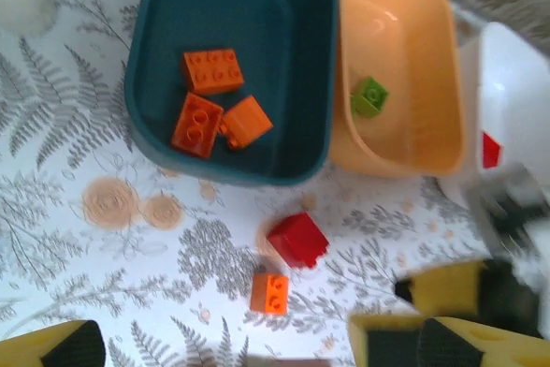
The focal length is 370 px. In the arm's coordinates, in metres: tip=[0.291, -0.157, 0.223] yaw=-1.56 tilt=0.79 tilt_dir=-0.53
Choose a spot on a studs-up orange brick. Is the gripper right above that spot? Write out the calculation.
Studs-up orange brick: at (211, 71)
Spot straight below the gripper: (133, 299)
Error right in the image ≈ 0.051 m
Error up in the image ≈ 0.189 m
Image right, in the arm's axes = (cos(yaw), sin(yaw)) = (cos(-1.56), sin(-1.56)) = (0.011, -1.000)
Image up, in the arm's axes = (-sin(yaw), cos(yaw)) = (1.000, 0.011)
Move = error right × image right + error up × image up = 0.051 × (0.011, -1.000) + 0.189 × (1.000, 0.011) = (0.190, -0.049) m
Target = tip + move = (0.291, -0.157) + (0.190, -0.049) = (0.481, -0.206) m
Length of the move = √(0.190² + (-0.049)²) = 0.196 m
Lined up (within 0.02 m)? 0.196 ≥ 0.02, so no
